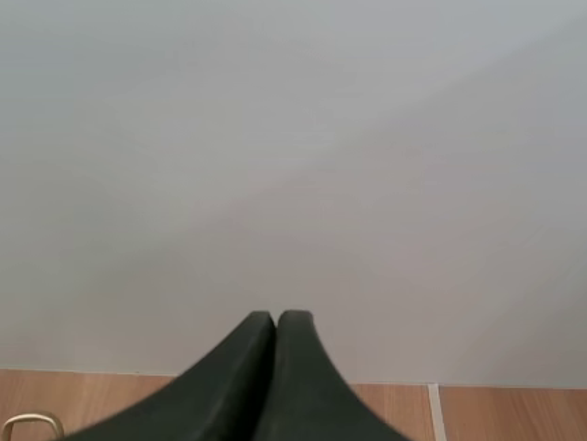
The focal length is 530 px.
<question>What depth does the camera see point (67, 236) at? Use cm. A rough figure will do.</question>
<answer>50</answer>
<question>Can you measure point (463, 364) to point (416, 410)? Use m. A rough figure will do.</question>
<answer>0.08</answer>
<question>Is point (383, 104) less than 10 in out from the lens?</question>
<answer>No</answer>
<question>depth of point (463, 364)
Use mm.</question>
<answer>603</answer>
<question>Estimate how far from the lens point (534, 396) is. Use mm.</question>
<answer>616</answer>
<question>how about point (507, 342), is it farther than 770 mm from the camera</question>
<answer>No</answer>
